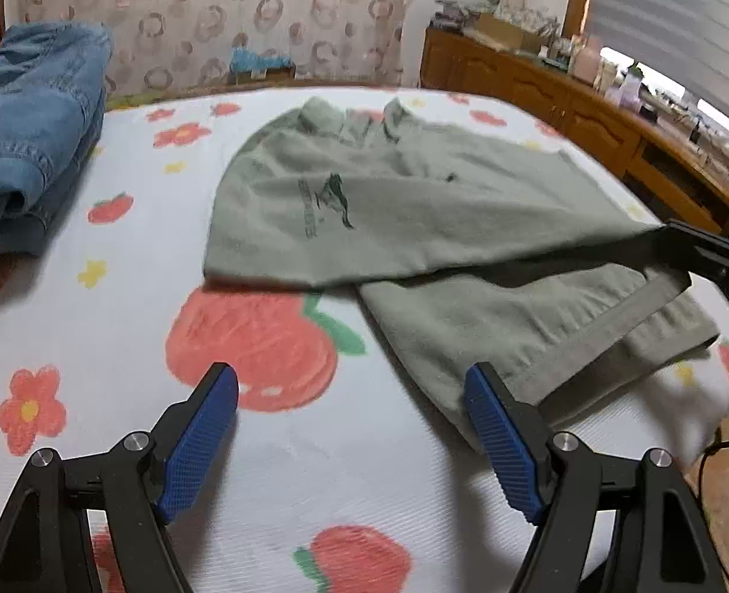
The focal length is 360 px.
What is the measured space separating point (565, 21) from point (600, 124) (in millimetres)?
834

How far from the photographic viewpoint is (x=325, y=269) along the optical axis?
0.169 metres

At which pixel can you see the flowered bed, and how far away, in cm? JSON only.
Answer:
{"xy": [66, 330], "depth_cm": 12.8}

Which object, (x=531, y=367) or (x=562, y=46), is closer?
(x=531, y=367)

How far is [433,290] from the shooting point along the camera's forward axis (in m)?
0.164

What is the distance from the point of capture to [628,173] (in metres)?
1.008

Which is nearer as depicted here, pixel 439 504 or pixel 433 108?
pixel 439 504

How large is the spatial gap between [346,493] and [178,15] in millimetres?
2053

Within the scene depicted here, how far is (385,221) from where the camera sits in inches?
7.16

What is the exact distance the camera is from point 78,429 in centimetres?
10.1

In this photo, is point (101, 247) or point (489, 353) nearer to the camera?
point (489, 353)

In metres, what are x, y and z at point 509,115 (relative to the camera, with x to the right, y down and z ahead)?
(0.194, -0.236, 0.410)

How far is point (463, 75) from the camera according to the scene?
162.8 centimetres

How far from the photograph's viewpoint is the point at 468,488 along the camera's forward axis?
114 mm

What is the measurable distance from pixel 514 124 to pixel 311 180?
1.045 feet

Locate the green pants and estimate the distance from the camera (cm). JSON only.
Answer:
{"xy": [418, 212], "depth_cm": 18.1}

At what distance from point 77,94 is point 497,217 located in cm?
28.1

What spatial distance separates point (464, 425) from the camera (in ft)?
0.401

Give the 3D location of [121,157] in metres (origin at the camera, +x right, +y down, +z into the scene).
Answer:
(-0.199, -0.112, 0.234)
